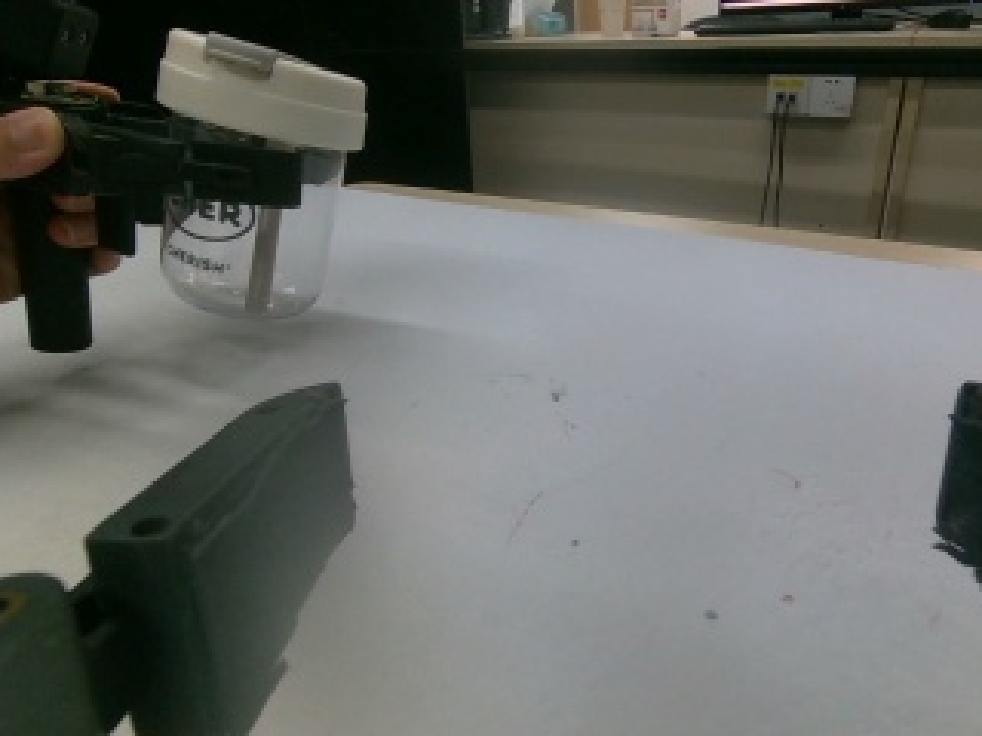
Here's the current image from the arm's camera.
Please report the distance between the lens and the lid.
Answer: 267 mm.
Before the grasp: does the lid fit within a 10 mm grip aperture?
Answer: Nope.
